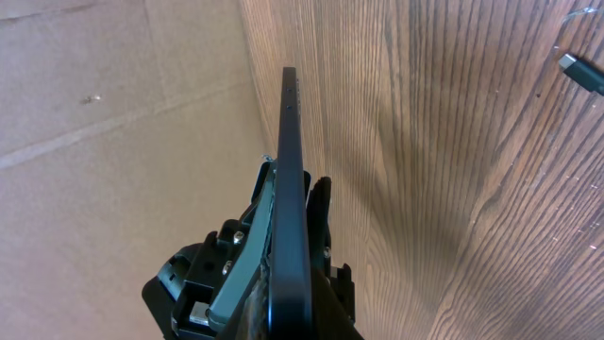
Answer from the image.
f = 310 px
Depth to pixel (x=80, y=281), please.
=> Somewhere near 18.5 inches.
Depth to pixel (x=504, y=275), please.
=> Somewhere near 12.0 inches.
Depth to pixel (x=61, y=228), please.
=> Somewhere near 16.5 inches.
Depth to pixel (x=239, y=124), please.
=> Somewhere near 20.9 inches.
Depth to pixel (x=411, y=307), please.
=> Somewhere near 18.3 inches.
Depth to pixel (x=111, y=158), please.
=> Somewhere near 16.6 inches.
